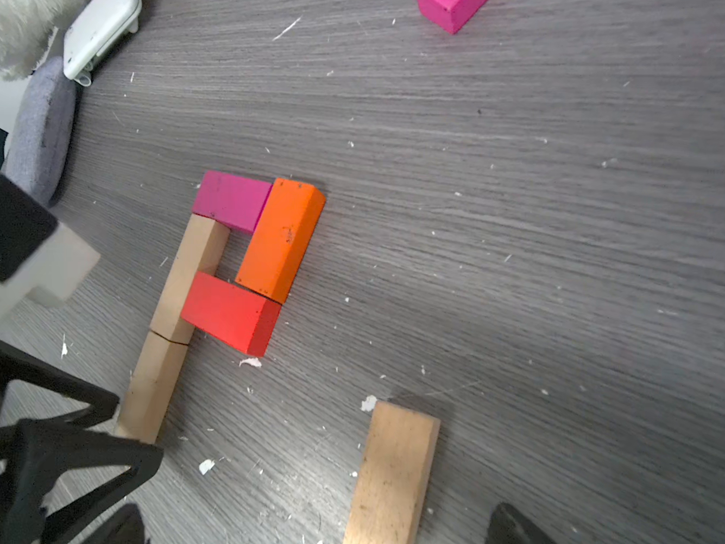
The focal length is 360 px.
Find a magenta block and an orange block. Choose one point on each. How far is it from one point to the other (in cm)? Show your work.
Magenta block: pixel (231, 197), depth ≈ 22.2 cm
Orange block: pixel (289, 219), depth ≈ 19.4 cm
Offset in the image plane ≈ 4.3 cm
Depth offset = 22.2 - 19.4 = 2.8 cm
Distance = sqrt(offset in the image plane^2 + depth offset^2) = sqrt(4.3^2 + 2.8^2) = 5.1 cm
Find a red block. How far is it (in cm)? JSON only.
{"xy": [224, 310], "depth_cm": 20.5}
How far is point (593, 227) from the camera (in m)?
0.137
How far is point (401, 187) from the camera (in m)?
0.182
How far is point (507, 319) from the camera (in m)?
0.145
